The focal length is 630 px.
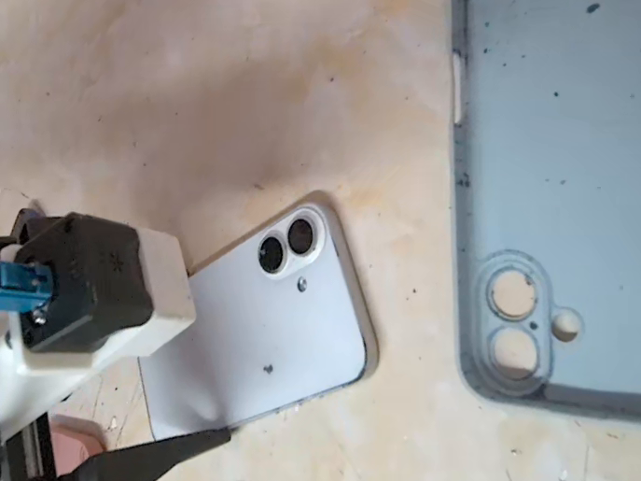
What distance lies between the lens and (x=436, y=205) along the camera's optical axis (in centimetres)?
23.1

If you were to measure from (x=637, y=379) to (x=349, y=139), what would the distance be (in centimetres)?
12.5

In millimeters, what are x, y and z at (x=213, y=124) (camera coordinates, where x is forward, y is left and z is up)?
(308, 55, 55)

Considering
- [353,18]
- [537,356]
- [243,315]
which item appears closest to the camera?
[537,356]

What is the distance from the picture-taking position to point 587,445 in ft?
0.653

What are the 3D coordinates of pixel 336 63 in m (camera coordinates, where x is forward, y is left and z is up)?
(0.260, -0.005, 0.069)

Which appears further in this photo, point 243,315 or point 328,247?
point 243,315

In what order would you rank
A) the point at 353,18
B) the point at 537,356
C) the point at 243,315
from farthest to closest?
the point at 243,315 > the point at 353,18 > the point at 537,356

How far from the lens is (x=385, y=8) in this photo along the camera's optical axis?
24.5cm

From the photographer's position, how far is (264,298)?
0.282 m

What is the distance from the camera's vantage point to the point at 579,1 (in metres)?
0.200

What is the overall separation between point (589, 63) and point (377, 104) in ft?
0.248

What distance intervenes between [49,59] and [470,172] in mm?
329

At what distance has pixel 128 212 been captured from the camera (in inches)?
13.88

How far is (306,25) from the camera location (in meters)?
0.271

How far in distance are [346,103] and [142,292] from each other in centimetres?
11.9

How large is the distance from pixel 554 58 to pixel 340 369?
0.130m

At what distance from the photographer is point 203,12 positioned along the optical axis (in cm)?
31.4

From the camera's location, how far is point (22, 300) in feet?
0.565

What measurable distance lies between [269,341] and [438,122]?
4.56 inches

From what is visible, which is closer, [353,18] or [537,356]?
[537,356]

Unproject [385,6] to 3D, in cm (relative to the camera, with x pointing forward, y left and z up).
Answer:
(24.5, -2.4, 8.5)
